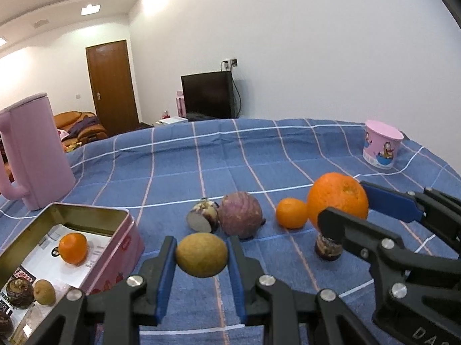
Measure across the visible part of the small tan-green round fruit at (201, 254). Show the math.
Real size ≈ 2.5 cm
Edges: (201, 232), (201, 277)
Size in the image = 277 - 232 = 45 px
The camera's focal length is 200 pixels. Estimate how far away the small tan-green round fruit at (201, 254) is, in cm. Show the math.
Depth = focal length × real size / size in the image = 200 × 2.5 / 45 = 11.1 cm
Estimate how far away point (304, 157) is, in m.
0.374
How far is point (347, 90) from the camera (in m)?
0.821
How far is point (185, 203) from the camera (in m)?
0.285
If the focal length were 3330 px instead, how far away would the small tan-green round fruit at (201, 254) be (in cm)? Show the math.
Depth = focal length × real size / size in the image = 3330 × 2.5 / 45 = 185.0 cm
